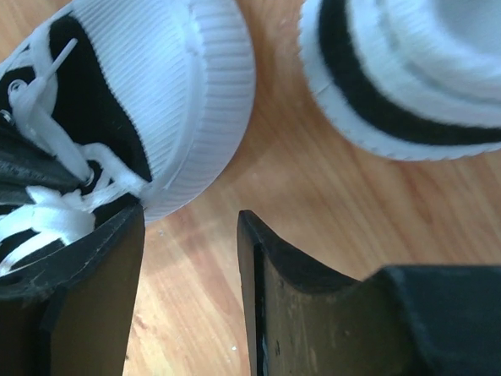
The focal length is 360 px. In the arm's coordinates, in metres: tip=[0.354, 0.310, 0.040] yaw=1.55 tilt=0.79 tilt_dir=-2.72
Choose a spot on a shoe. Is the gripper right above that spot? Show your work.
Shoe: pixel (400, 46)
Where the gripper would land: (212, 200)
Error right in the picture ≈ 0.069 m
Error up in the picture ≈ 0.054 m
Picture right, in the arm's axes = (cos(yaw), sin(yaw)) = (cos(1.55), sin(1.55)) = (0.021, 1.000)
Picture up, in the arm's axes = (-sin(yaw), cos(yaw)) = (-1.000, 0.021)
Move = error right × picture right + error up × picture up = 0.069 × (0.021, 1.000) + 0.054 × (-1.000, 0.021) = (-0.053, 0.070) m
Goal = tip + move = (0.354, 0.310) + (-0.053, 0.070) = (0.301, 0.380) m
Length of the move = √((-0.053)² + 0.070²) = 0.088 m
Lined up (within 0.02 m)? 0.088 ≥ 0.02, so no
